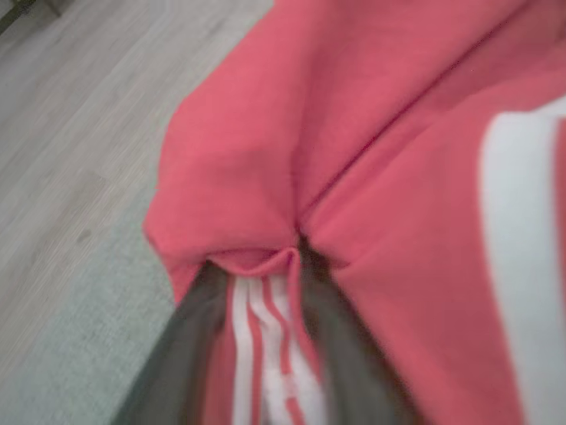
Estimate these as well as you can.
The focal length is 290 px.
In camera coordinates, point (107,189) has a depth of 67.6 cm.
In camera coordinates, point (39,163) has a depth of 76.6 cm.
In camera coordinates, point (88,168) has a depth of 71.8 cm.
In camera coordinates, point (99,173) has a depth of 70.3 cm.
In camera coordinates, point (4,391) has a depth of 49.9 cm.
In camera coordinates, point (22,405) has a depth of 48.1 cm.
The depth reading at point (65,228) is 64.6 cm.
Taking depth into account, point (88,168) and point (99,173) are 4.7 cm apart.
